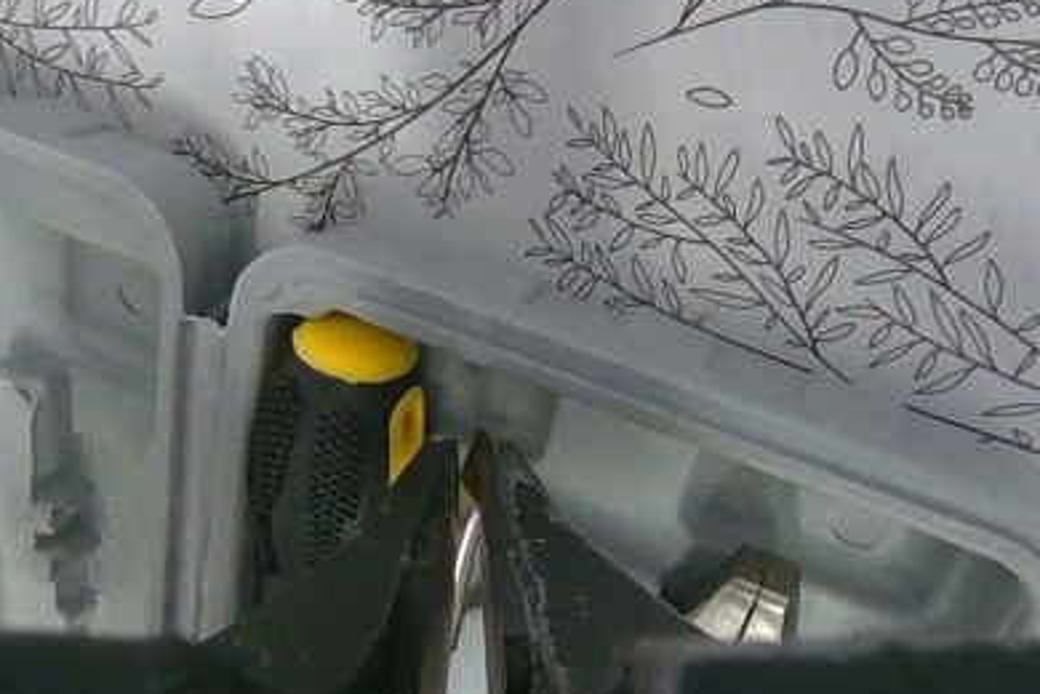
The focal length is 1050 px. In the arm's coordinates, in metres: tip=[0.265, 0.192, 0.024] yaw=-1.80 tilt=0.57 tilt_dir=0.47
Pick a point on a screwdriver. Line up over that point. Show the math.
Screwdriver: pixel (342, 417)
Where the gripper would land: (502, 423)
Offset right in the image ≈ -0.016 m
Offset up in the image ≈ 0.009 m
Image right, in the arm's axes = (cos(yaw), sin(yaw)) = (cos(-1.80), sin(-1.80)) = (-0.227, -0.974)
Image up, in the arm's axes = (-sin(yaw), cos(yaw)) = (0.974, -0.227)
Move = offset right · image right + offset up · image up = -0.016 · (-0.227, -0.974) + 0.009 · (0.974, -0.227) = (0.012, 0.014) m
Goal = tip + move = (0.265, 0.192) + (0.012, 0.014) = (0.277, 0.206) m
Distance to move = √(0.012² + 0.014²) = 0.018 m
Already lined up (within 0.02 m)? 0.018 < 0.02, so yes
